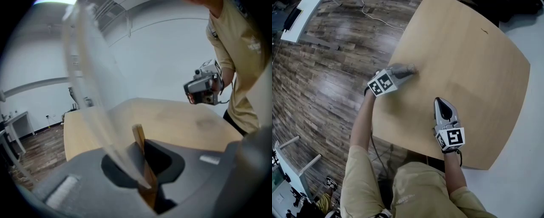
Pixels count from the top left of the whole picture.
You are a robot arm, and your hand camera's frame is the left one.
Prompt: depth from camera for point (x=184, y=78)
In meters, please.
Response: Roughly 0.693 m from the viewpoint.

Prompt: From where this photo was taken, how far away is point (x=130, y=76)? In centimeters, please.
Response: Close to 114.5 cm.

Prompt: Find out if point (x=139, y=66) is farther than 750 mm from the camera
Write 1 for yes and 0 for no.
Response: 1

